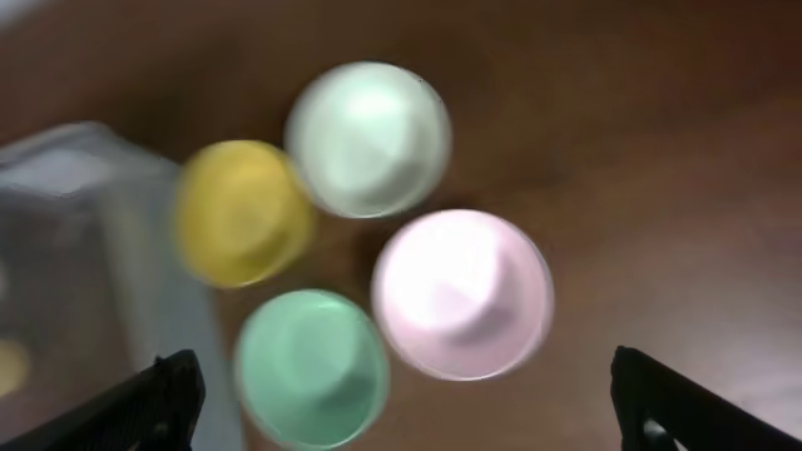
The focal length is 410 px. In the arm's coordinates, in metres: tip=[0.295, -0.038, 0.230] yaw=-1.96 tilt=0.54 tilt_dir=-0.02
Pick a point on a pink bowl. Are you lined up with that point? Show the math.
Pink bowl: at (464, 290)
Going straight down, the gripper lands at: (461, 290)
Error right in the picture ≈ 0.003 m
Error up in the picture ≈ 0.000 m
Picture right, in the arm's axes = (cos(yaw), sin(yaw)) = (cos(-1.96), sin(-1.96)) = (-0.379, -0.925)
Picture up, in the arm's axes = (-sin(yaw), cos(yaw)) = (0.925, -0.379)
Move = error right × picture right + error up × picture up = 0.003 × (-0.379, -0.925) + 0.000 × (0.925, -0.379) = (-0.001, -0.003) m
New position = tip + move = (0.295, -0.038) + (-0.001, -0.003) = (0.294, -0.041) m
Length of the move = √((-0.001)² + (-0.003)²) = 0.003 m
Lined up (within 0.02 m)? 0.003 < 0.02, so yes
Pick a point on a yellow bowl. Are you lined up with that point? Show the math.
Yellow bowl: at (243, 207)
Going straight down, the gripper lands at: (461, 290)
Error right in the picture ≈ -0.199 m
Error up in the picture ≈ 0.071 m
Picture right, in the arm's axes = (cos(yaw), sin(yaw)) = (cos(-1.96), sin(-1.96)) = (-0.379, -0.925)
Picture up, in the arm's axes = (-sin(yaw), cos(yaw)) = (0.925, -0.379)
Move = error right × picture right + error up × picture up = -0.199 × (-0.379, -0.925) + 0.071 × (0.925, -0.379) = (0.141, 0.157) m
New position = tip + move = (0.295, -0.038) + (0.141, 0.157) = (0.436, 0.119) m
Length of the move = √(0.141² + 0.157²) = 0.211 m
Lined up (within 0.02 m)? 0.211 ≥ 0.02, so no
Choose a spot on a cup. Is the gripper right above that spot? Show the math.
Cup: at (313, 368)
Going straight down, the gripper lands at: (461, 290)
Error right in the picture ≈ -0.127 m
Error up in the picture ≈ -0.072 m
Picture right, in the arm's axes = (cos(yaw), sin(yaw)) = (cos(-1.96), sin(-1.96)) = (-0.379, -0.925)
Picture up, in the arm's axes = (-sin(yaw), cos(yaw)) = (0.925, -0.379)
Move = error right × picture right + error up × picture up = -0.127 × (-0.379, -0.925) + (-0.072) × (0.925, -0.379) = (-0.018, 0.145) m
New position = tip + move = (0.295, -0.038) + (-0.018, 0.145) = (0.277, 0.107) m
Length of the move = √((-0.018)² + 0.145²) = 0.146 m
Lined up (within 0.02 m)? 0.146 ≥ 0.02, so no
